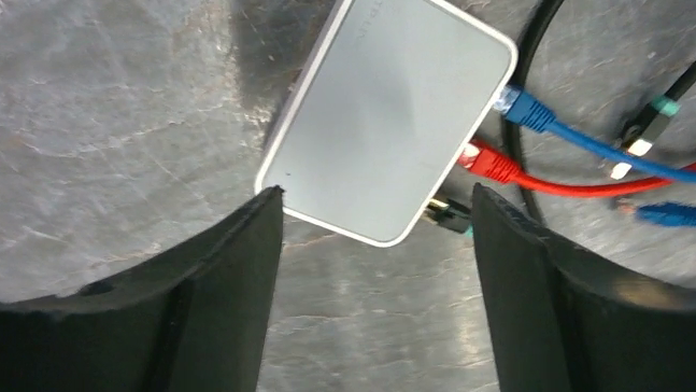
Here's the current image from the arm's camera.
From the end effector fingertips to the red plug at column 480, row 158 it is 2.7 in.
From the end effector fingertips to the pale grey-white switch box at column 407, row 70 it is 2.0 in.
